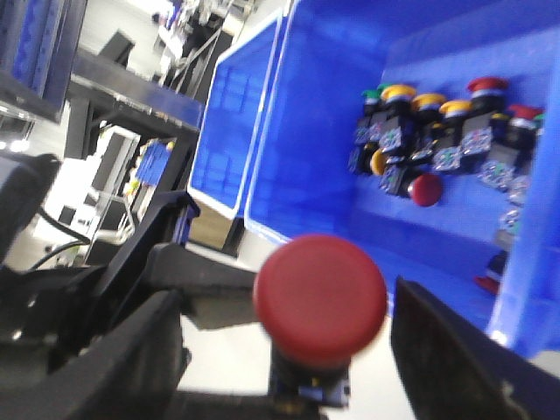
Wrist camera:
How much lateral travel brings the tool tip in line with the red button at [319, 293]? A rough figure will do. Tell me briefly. Approximately 9 millimetres right.
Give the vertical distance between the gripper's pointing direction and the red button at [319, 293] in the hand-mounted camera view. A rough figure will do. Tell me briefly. 10 millimetres up in the tool frame.
